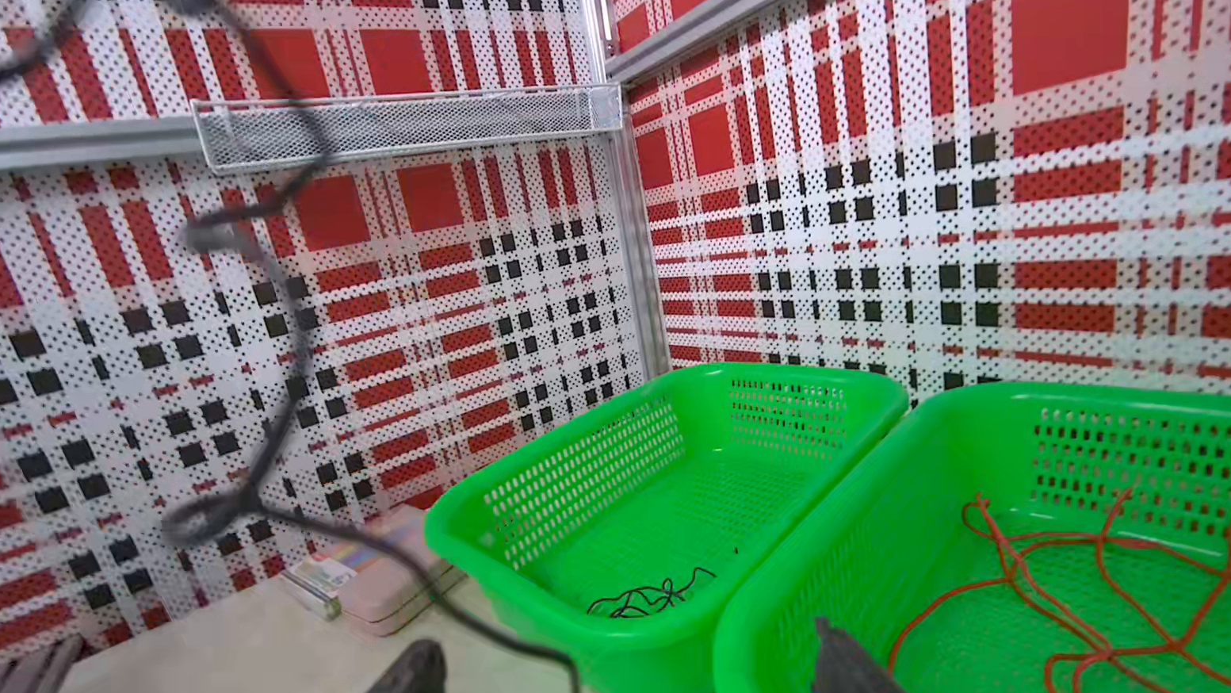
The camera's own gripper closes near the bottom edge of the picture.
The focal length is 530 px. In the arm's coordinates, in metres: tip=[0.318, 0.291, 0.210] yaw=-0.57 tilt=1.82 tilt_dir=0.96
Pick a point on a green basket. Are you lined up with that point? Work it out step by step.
Green basket: at (1043, 448)
Going straight down, the gripper lands: below the picture
Gap right in the picture: about 0.308 m
Gap up in the picture: about 0.303 m
Picture right, in the arm's axes = (cos(yaw), sin(yaw)) = (cos(-0.57), sin(-0.57)) = (0.842, -0.540)
Picture up, in the arm's axes = (-sin(yaw), cos(yaw)) = (0.540, 0.842)
Move = gap right * picture right + gap up * picture up = 0.308 * (0.842, -0.540) + 0.303 * (0.540, 0.842) = (0.423, 0.089) m
Target = tip + move = (0.318, 0.291) + (0.423, 0.089) = (0.741, 0.380) m
Length of the move = sqrt(0.423^2 + 0.089^2) = 0.432 m
Lined up (within 0.02 m)? 0.432 >= 0.02, so no
